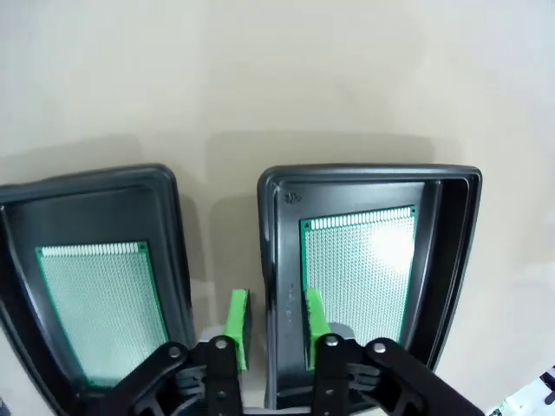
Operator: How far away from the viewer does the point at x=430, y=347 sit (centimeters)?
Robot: Roughly 20.2 cm.
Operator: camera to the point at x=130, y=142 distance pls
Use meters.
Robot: Roughly 0.152 m.
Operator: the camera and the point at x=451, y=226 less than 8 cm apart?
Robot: No.
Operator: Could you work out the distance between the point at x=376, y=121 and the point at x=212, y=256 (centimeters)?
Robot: Roughly 12.6 cm.
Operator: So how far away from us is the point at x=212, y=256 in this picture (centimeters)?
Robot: Roughly 17.9 cm.
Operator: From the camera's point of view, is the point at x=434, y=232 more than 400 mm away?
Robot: No.
